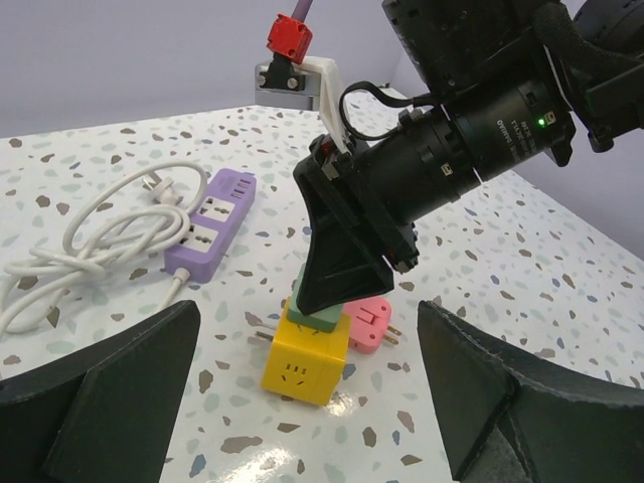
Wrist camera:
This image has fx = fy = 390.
Suppose the pink plug at pixel (369,314) got nudged directly toward the purple power strip at pixel (228,198). Would it move to the right or left in the image?
left
Which direction would be a mistaken instruction for sliding from the purple power strip at pixel (228,198) over to the pink plug at pixel (369,314) in this image, right or left?
left
Moving the purple power strip at pixel (228,198) and the yellow cube adapter at pixel (307,357) only sideways so that one eclipses the other as seen from the camera, which does the eclipsing, the yellow cube adapter at pixel (307,357) or the purple power strip at pixel (228,198)?
the yellow cube adapter
Would a stick that only spans the distance from the camera to the purple power strip at pixel (228,198) be long enough to touch the yellow cube adapter at pixel (307,357) from the camera?
yes
After a quarter turn clockwise of the image, which of the purple power strip at pixel (228,198) or the pink plug at pixel (369,314) lies closer to the left edge?
the pink plug
